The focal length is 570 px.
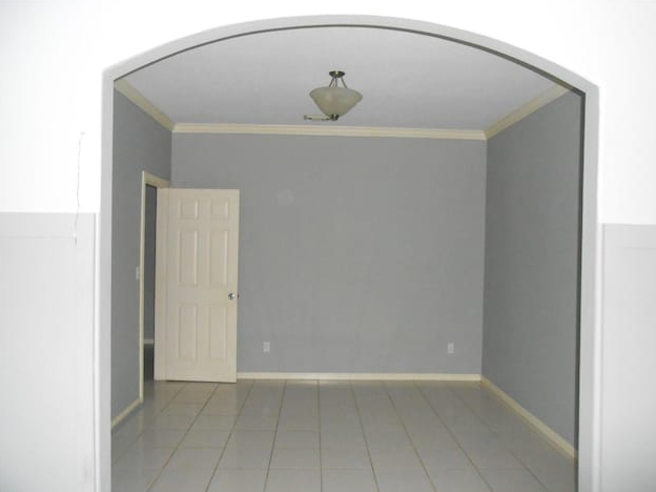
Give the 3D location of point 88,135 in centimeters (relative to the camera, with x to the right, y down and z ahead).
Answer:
(-107, -50, 254)

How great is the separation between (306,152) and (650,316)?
4.34 metres

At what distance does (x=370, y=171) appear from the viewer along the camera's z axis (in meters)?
6.35

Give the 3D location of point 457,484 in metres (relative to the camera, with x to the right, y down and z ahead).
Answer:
(0.83, 1.51, 3.59)

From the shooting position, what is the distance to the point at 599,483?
101 inches

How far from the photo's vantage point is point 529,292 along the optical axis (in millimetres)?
5054

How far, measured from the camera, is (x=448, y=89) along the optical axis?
476 cm

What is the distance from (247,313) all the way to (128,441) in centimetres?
226

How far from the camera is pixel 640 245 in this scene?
2570 mm

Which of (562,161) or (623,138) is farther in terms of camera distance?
(562,161)

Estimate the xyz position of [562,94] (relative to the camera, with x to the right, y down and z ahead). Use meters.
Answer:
(1.82, -1.18, 4.39)

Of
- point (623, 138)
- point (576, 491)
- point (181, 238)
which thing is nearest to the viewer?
point (623, 138)

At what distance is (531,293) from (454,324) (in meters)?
1.51

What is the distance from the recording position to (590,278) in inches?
103

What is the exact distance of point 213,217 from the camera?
6.07m

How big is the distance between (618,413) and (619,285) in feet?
1.92

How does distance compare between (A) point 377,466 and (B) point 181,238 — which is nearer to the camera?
(A) point 377,466

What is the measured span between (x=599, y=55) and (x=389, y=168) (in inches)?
151

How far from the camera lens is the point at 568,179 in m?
4.30

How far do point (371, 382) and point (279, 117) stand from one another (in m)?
3.03

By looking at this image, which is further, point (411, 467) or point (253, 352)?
point (253, 352)

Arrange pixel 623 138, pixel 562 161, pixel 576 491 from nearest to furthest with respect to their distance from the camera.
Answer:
1. pixel 623 138
2. pixel 576 491
3. pixel 562 161

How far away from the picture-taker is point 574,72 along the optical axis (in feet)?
8.43
